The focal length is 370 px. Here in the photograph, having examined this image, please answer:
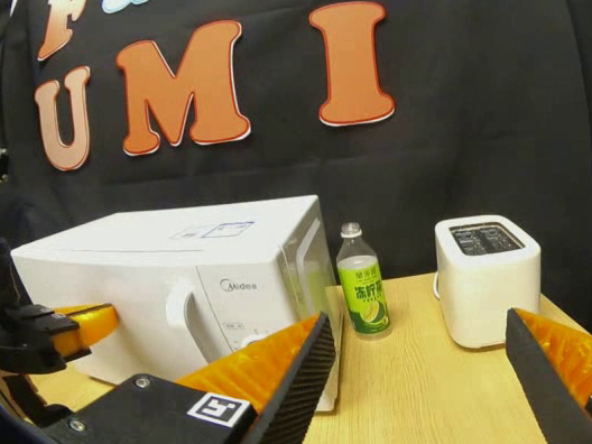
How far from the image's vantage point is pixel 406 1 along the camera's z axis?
0.591 meters

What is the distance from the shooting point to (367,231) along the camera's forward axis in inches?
29.13

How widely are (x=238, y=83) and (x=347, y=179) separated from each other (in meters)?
0.330

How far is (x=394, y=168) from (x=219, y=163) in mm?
376

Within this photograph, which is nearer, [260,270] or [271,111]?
[260,270]

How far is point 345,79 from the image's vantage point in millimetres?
663

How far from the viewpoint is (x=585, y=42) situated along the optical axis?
0.503 m

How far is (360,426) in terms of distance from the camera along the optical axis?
0.327 m

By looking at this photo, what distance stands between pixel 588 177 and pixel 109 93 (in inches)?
47.35

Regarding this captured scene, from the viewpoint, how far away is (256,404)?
0.309 ft

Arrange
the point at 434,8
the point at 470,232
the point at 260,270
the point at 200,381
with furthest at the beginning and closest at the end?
the point at 434,8
the point at 470,232
the point at 260,270
the point at 200,381

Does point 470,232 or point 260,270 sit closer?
point 260,270

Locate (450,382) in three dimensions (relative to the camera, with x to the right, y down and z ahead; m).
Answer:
(0.157, 0.223, 0.356)

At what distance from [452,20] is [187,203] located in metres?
0.744

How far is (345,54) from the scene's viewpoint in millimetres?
649

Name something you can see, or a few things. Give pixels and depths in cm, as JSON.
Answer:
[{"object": "green-labelled bottle", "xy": [362, 295], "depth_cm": 47.8}, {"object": "microwave", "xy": [163, 273], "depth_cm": 32.1}, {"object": "white toaster", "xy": [486, 278], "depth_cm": 35.9}]

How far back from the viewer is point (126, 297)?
13.37 inches

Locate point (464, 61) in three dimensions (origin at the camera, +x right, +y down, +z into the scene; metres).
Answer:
(0.333, -0.373, 0.601)
